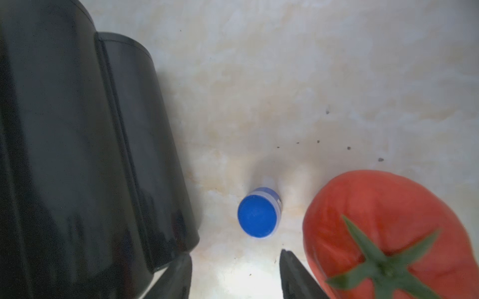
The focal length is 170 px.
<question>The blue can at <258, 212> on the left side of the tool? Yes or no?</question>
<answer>no</answer>
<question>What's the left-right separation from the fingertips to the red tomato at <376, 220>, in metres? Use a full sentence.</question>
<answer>Taken left-right from the claw, the red tomato at <376, 220> is located 0.072 metres right.</answer>
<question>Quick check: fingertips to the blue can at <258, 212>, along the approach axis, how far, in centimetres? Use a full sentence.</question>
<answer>The axial distance from the jaws to the blue can at <258, 212> is 3.9 centimetres.</answer>
